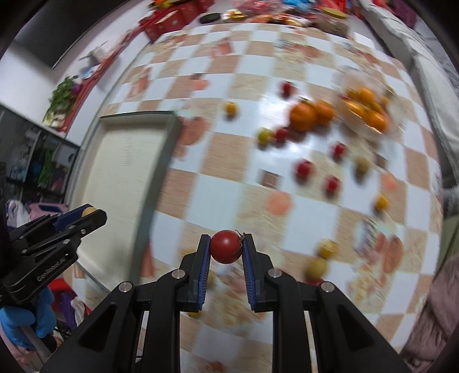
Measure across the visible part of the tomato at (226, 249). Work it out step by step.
Physical span ≈ 2.2 cm
Endpoints: (226, 229), (226, 264)
Apparent span = 264 - 229 = 35 px
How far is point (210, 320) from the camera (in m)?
0.191
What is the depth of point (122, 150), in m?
0.277
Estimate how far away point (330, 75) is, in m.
0.220
